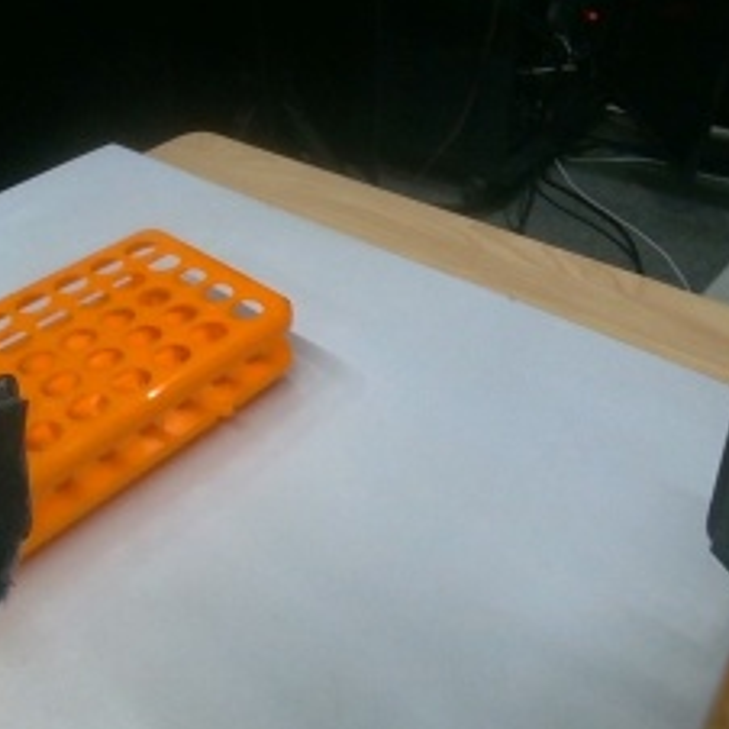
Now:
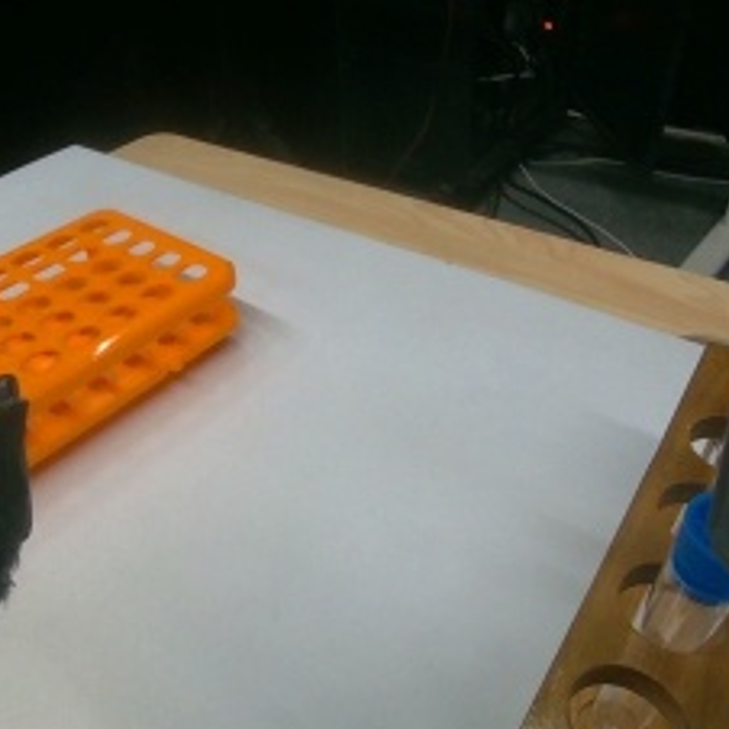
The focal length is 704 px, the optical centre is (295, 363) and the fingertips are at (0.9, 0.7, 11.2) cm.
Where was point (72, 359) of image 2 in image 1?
[122, 404]
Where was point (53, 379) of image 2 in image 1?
[102, 425]
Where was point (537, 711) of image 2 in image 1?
out of view
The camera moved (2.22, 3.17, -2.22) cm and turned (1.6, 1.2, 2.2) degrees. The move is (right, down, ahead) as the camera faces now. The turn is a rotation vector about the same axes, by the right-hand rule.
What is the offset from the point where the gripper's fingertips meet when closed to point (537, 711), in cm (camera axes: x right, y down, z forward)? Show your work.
In image 1: out of view, so can't triangulate
Depth by eye ≈ 14.4 cm
Right of the camera = (x − centre x) × depth ÷ focal length = (537 − 295) × 14.4 ÷ 704 = 5.0 cm
Down from the camera = (y − centre y) × depth ÷ focal length = (711 − 363) × 14.4 ÷ 704 = 7.1 cm
Offset = (right, down, depth) − fingertips = (5.0, 7.1, 14.4) − (0.9, 0.7, 11.2) = (4.1, 6.4, 3.2) cm
Between the fingers? no
